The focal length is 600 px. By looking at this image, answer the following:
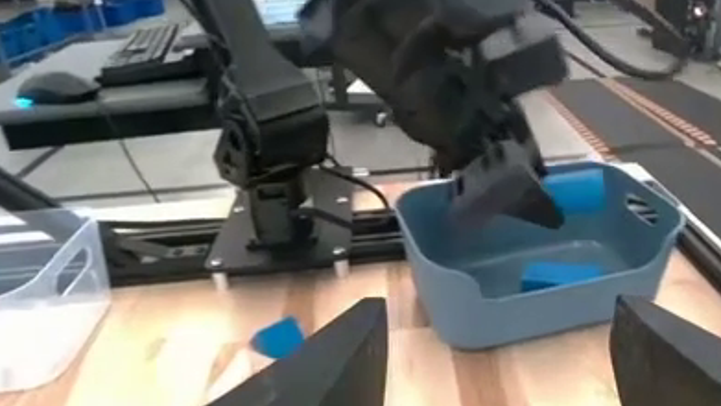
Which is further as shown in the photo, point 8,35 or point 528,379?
point 8,35

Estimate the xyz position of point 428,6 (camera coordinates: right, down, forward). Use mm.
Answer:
(38, -106, 323)

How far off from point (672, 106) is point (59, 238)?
11.801ft

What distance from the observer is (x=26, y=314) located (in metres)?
0.442

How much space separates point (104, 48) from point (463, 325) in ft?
3.342

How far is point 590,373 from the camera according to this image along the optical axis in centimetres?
38.9

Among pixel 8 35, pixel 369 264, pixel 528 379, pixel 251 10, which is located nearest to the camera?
pixel 528 379

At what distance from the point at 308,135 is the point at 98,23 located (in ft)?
15.021

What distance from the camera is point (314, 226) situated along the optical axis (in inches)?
22.91

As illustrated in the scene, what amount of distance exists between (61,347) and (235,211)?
21.6cm

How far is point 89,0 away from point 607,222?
4615mm

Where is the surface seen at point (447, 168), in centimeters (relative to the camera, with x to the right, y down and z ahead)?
(6.0, -2.3, 40.1)

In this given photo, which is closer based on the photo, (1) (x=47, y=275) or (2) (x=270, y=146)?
(1) (x=47, y=275)

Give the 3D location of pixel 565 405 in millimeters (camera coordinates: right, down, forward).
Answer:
(133, 131, 369)

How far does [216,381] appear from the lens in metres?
0.439

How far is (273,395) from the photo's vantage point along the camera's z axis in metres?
0.069

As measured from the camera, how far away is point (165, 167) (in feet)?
3.228

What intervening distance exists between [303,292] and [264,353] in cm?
9.2

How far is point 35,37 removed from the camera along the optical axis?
171.59 inches

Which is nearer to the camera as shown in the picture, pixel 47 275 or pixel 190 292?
pixel 47 275

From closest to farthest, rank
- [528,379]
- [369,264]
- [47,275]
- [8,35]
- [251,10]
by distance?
[528,379] < [47,275] < [251,10] < [369,264] < [8,35]

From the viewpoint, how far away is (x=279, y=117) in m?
0.501

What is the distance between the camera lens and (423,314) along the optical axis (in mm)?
478
